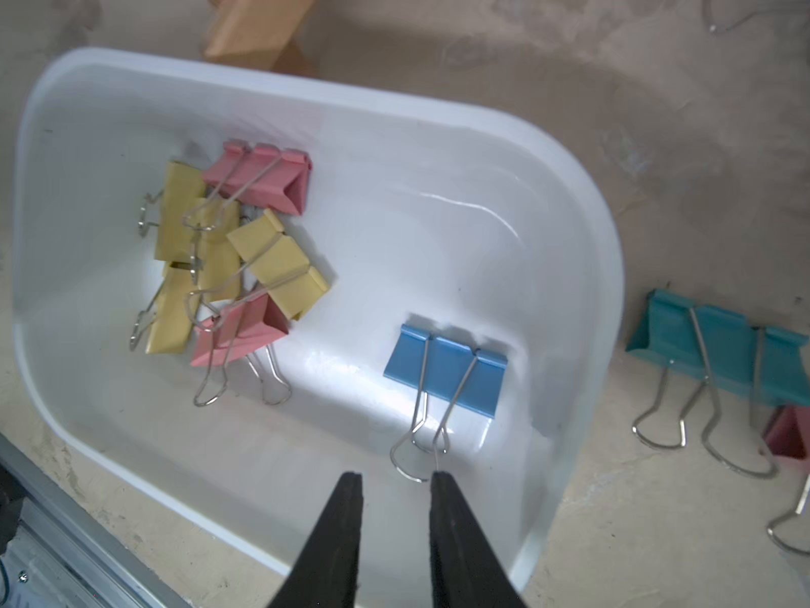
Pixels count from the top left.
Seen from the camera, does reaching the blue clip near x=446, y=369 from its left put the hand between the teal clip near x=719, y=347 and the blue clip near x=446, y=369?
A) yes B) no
B)
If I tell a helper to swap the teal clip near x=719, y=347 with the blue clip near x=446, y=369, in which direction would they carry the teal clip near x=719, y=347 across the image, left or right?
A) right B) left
B)
